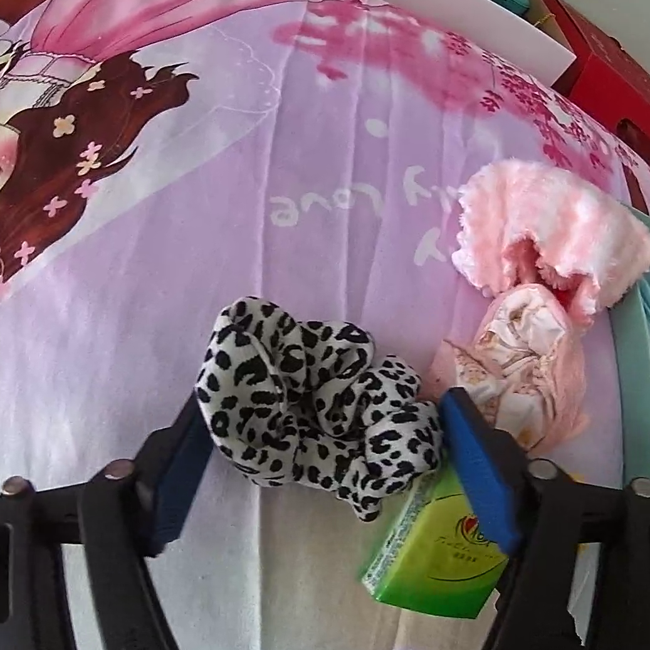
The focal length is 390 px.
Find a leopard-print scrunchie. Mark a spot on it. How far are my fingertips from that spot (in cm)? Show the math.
Where the fingertips would meet: pixel (325, 394), depth ≈ 13.1 cm
Leopard-print scrunchie: pixel (303, 388), depth ≈ 11.3 cm
Ahead = object depth - fingertip depth = 11.3 - 13.1 = -1.8 cm
Right of the fingertips ≈ -0.7 cm
Down from the fingertips ≈ -0.7 cm
Total distance = √(ahead² + right² + down²) = √((-1.8)² + (-0.7)² + (-0.7)²) = 2.1 cm
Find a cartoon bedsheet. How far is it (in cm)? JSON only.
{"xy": [140, 252], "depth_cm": 13.2}
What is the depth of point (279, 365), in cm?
10.9
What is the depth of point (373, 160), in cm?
18.1
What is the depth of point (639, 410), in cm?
16.1
